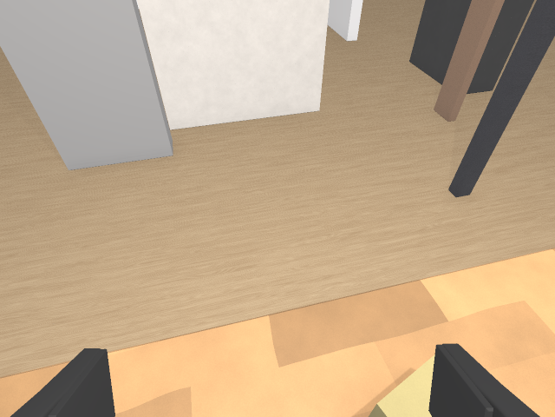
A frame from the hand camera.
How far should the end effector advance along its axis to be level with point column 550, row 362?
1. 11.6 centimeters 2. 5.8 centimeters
1

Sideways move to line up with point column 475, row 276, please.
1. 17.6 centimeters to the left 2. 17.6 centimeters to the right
2

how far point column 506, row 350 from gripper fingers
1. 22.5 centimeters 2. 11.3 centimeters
1

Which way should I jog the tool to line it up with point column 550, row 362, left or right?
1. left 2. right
2

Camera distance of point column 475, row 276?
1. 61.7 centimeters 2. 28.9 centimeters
2

